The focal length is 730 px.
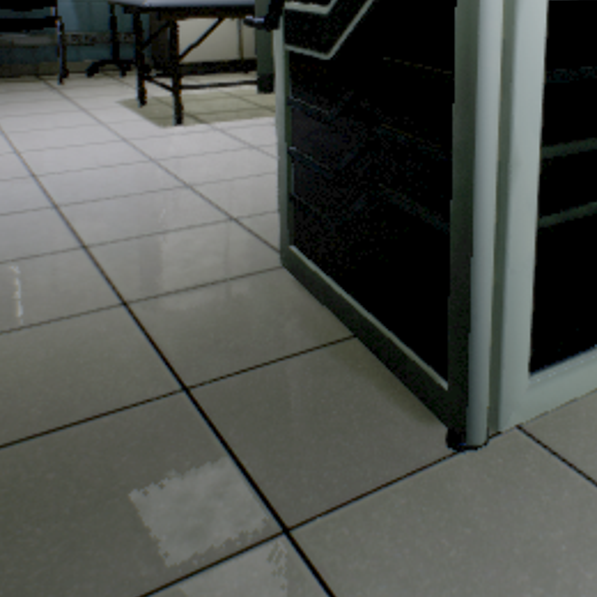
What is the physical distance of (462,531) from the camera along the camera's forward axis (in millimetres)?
1275

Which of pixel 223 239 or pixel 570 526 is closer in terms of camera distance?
pixel 570 526

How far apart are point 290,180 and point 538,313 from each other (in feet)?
2.98

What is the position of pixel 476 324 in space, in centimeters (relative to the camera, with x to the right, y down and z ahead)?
(33, 4, 134)

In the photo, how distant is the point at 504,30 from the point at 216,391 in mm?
978

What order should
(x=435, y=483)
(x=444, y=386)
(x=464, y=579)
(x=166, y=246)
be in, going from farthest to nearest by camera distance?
(x=166, y=246), (x=444, y=386), (x=435, y=483), (x=464, y=579)

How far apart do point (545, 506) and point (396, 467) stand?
27 cm

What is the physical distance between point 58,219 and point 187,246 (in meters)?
0.59

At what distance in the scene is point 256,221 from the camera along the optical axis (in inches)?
107

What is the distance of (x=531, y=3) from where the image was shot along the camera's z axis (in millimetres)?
1151

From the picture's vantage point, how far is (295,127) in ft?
6.69

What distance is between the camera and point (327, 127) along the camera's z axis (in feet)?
6.00

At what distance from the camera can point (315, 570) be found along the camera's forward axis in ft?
4.07

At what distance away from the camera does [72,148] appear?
12.6 feet

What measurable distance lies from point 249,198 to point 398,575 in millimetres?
1958

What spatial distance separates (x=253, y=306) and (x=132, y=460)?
643 millimetres

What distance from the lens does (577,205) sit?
1.42m

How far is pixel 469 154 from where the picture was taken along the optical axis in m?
1.22

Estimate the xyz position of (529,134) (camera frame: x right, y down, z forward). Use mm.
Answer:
(417, -295, 1256)

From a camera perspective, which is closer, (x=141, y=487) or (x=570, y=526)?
(x=570, y=526)

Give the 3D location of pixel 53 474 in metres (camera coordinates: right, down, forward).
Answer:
(-0.42, 0.29, 1.51)

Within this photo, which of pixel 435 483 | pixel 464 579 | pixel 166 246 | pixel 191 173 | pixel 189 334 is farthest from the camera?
pixel 191 173

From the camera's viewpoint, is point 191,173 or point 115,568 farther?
point 191,173
